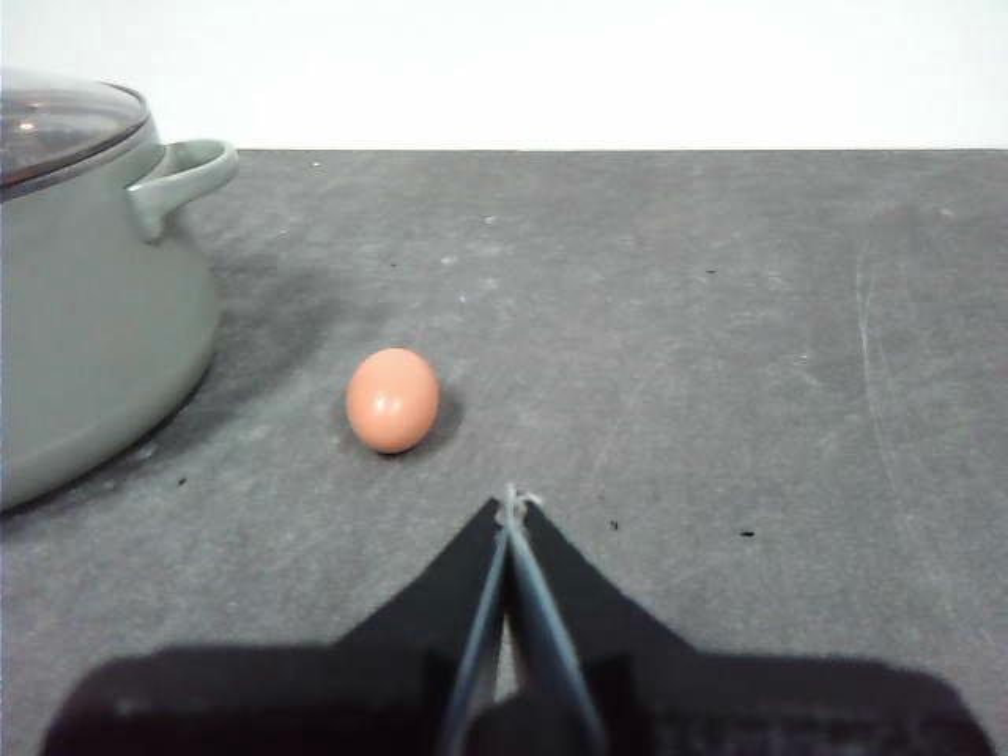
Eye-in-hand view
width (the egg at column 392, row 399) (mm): 43
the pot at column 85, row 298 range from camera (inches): 11.3
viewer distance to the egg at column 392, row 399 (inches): 12.4
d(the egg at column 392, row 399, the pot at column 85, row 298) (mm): 129
